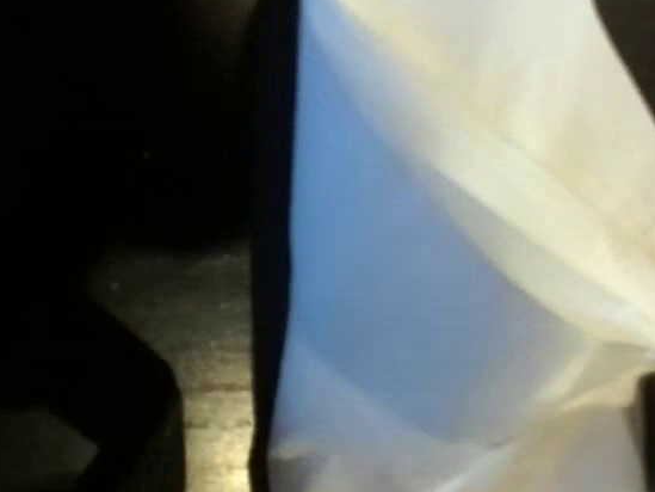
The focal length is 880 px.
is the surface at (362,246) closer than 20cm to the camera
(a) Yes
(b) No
a
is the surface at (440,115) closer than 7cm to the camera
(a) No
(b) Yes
a
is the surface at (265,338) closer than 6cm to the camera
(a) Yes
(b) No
b
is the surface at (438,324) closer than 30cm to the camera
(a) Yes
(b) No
a
